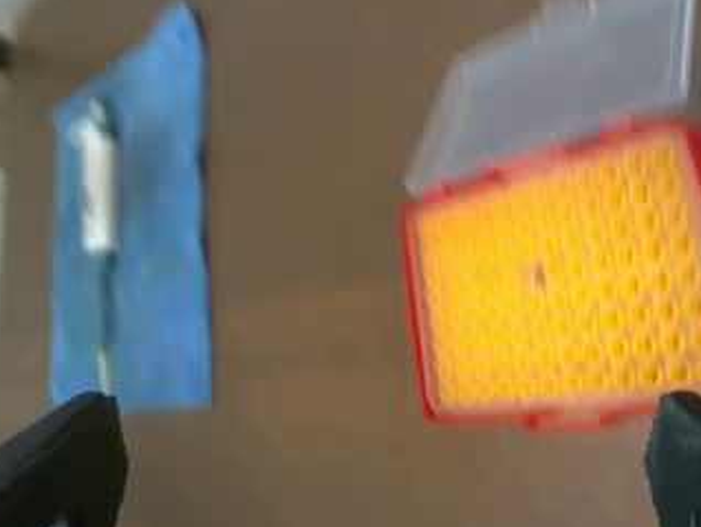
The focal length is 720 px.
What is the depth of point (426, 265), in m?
0.288
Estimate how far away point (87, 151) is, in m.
0.647
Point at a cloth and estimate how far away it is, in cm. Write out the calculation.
Position in the image: (151, 89)
Edge pixels: (132, 51), (132, 409)
Apparent size = 409 - 51 = 358 px
Real size ~ 31.1 cm
Distance from the camera = focal length * real size / apparent size = 720 * 31.1 / 358 = 62.5 cm
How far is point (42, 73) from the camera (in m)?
0.846
